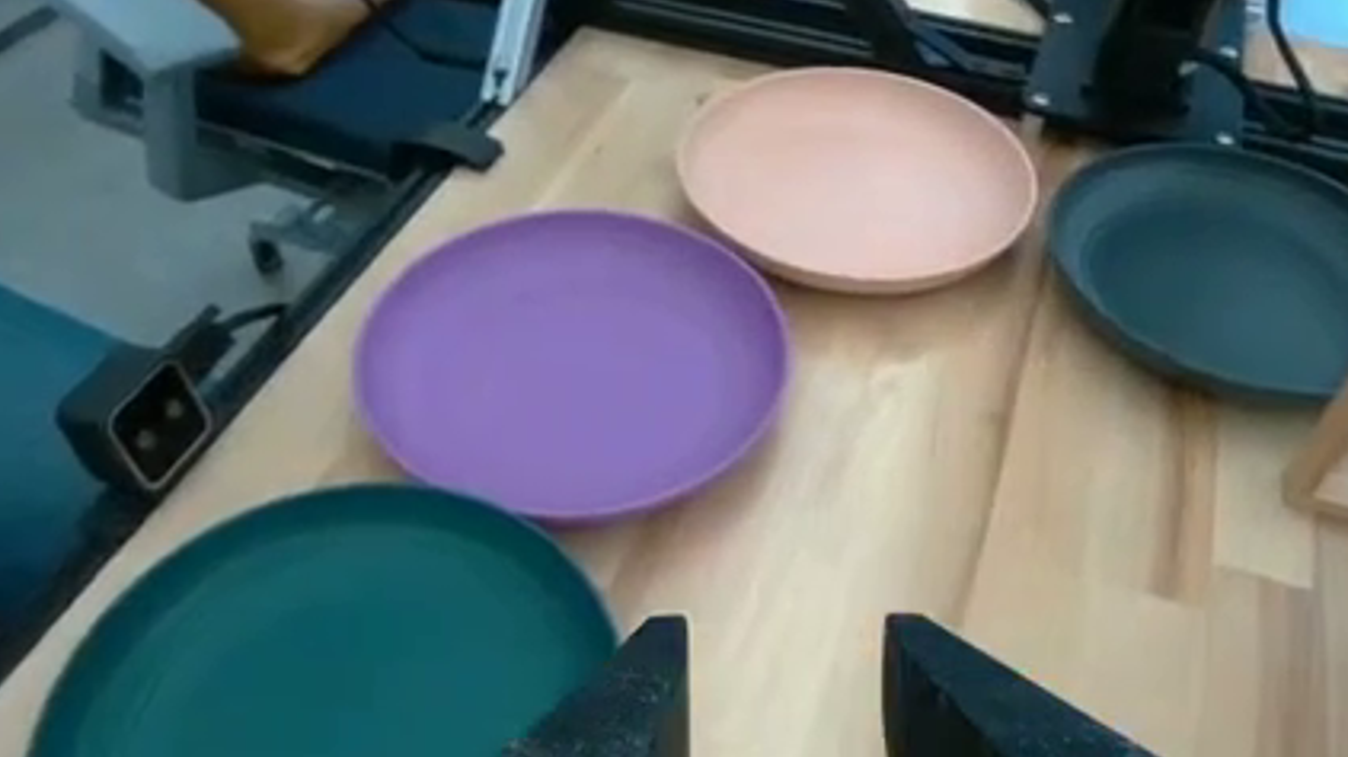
Operator: What is the direct line distance between the purple plate at <573, 343> and the dark teal plate at <1234, 266> (cm)? A rough figure will do.
Robot: Approximately 35 cm.
Operator: What would you say the width of the purple plate at <573, 343> is (cm)? A rough figure will do.
Robot: Approximately 20 cm.
Operator: How far back from the lens is the purple plate at <573, 343> (cm)? A rough figure will do.
Robot: Approximately 50 cm.
Operator: distance from camera to the dark teal plate at <1234, 266> (cm)? A rough figure will do.
Robot: Approximately 55 cm.
